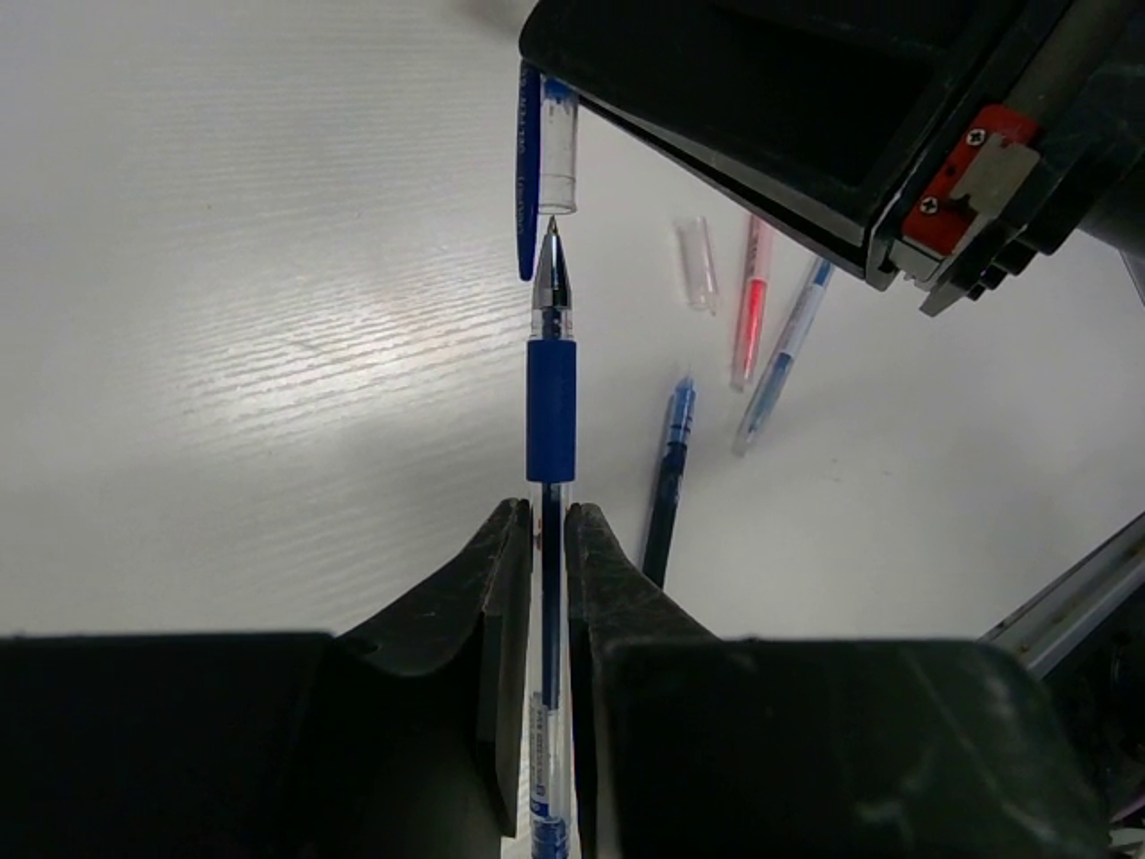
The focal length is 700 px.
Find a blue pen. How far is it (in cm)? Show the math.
Position in the image: (530, 79)
Opposite edges: (527, 63), (527, 280)
Span in the image = 280 - 63 = 217 px
Actual span ≈ 4.3 cm
Depth = focal length × actual span / span in the image = 700 × 4.3 / 217 = 13.9 cm
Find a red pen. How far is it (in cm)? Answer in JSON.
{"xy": [748, 326], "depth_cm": 32.9}
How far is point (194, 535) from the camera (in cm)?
21.3
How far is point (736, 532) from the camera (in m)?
0.30
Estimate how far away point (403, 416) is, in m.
0.25
